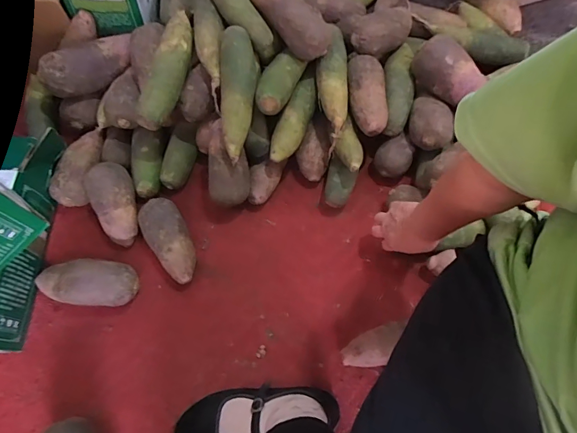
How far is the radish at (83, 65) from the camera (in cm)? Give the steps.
Endpoints: (40, 81), (129, 56)
Actual size ≈ 17.2 cm
Size in the image = √((129 - 40)² + (81 - 56)²) = 92 px
Focal length ≈ 390 px
Distance from the camera = focal length · actual size / size in the image = 390 · 17.2 / 92 = 72.9 cm
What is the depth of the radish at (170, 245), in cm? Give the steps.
Endpoints: (149, 200), (190, 281)
Actual size ≈ 16.0 cm
Size in the image = √((190 - 149)² + (281 - 200)²) = 91 px
Distance from the camera = focal length · actual size / size in the image = 390 · 16.0 / 91 = 68.6 cm
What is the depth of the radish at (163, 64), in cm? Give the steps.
Endpoints: (186, 14), (149, 128)
Actual size ≈ 20.2 cm
Size in the image = √((186 - 149)² + (128 - 14)²) = 120 px
Distance from the camera = focal length · actual size / size in the image = 390 · 20.2 / 120 = 65.7 cm
